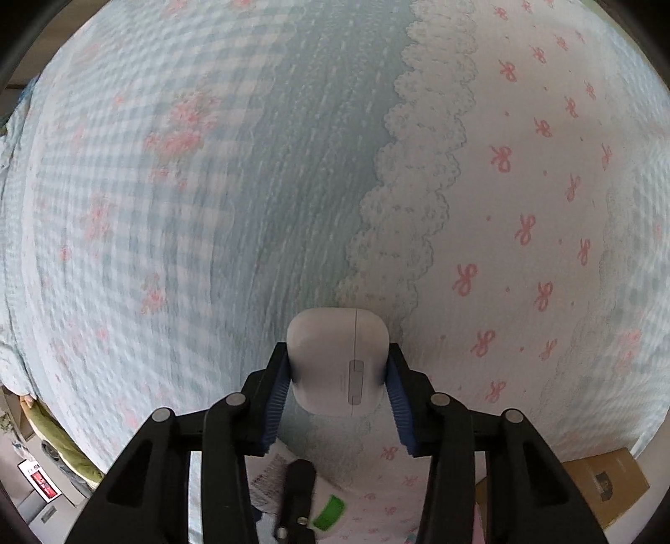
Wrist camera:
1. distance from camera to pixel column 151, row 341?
Pixel column 151, row 341 sits about 12.5 centimeters away.
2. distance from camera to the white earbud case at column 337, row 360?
The white earbud case at column 337, row 360 sits about 9.1 centimeters away.
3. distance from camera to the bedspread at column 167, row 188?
The bedspread at column 167, row 188 sits about 10.2 centimeters away.
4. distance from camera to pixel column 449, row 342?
Pixel column 449, row 342 sits about 10.2 centimeters away.
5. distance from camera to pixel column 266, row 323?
Pixel column 266, row 323 sits about 11.1 centimeters away.
